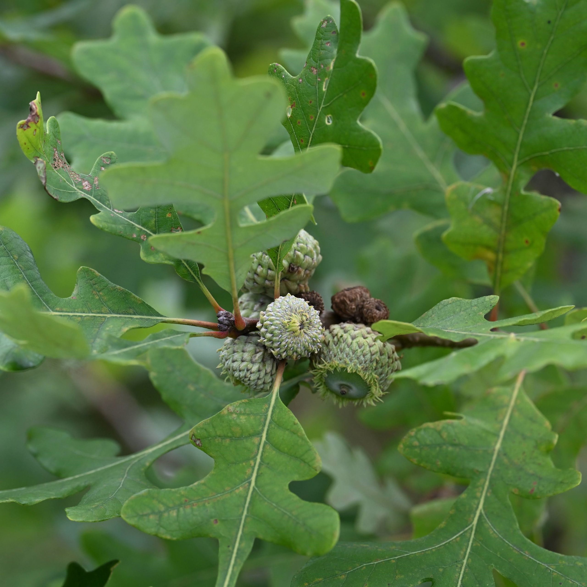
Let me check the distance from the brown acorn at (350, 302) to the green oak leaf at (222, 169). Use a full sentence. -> Between the brown acorn at (350, 302) and the green oak leaf at (222, 169), the distance is 0.075 metres.
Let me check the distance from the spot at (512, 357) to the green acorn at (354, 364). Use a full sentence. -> Between the spot at (512, 357) and the green acorn at (354, 364), the distance is 0.052 metres.
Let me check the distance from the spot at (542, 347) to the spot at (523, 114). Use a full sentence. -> Between the spot at (542, 347) and the spot at (523, 114), the distance is 0.105 metres.
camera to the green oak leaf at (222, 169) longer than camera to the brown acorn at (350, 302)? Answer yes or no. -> no
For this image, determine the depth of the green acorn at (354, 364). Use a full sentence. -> The depth at the green acorn at (354, 364) is 0.252 metres.
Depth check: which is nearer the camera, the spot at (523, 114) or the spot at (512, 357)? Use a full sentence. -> From the camera's viewpoint, the closer of the spot at (523, 114) and the spot at (512, 357) is the spot at (512, 357).
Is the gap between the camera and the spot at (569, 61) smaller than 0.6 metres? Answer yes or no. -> yes
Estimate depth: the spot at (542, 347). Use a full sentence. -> The depth at the spot at (542, 347) is 0.212 metres.
